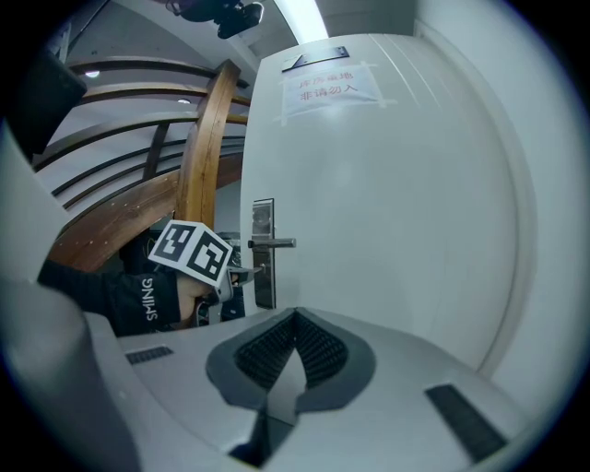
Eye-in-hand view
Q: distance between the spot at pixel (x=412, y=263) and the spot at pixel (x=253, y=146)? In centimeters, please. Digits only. 54.8
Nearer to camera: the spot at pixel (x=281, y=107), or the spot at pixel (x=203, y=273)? spot at pixel (x=203, y=273)
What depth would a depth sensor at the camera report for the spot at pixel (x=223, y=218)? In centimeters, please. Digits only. 208.6
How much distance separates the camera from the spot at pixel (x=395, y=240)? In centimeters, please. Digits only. 27.0
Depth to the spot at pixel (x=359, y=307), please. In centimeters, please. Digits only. 29.4
